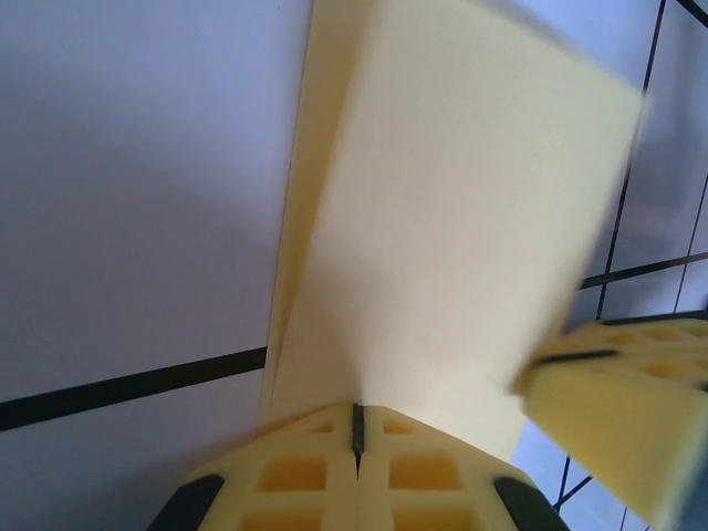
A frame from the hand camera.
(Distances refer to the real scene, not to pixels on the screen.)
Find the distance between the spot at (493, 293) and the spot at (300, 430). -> around 6.5 centimetres
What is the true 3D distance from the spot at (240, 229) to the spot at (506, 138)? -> around 7.0 centimetres
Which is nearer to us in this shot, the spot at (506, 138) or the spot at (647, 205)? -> the spot at (506, 138)
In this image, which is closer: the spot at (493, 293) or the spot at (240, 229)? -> the spot at (240, 229)
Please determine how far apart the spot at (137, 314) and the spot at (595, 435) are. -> around 10.5 centimetres
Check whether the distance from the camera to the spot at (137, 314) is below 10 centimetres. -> yes
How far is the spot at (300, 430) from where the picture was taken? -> around 7.9 centimetres
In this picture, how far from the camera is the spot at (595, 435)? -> around 10.5 centimetres
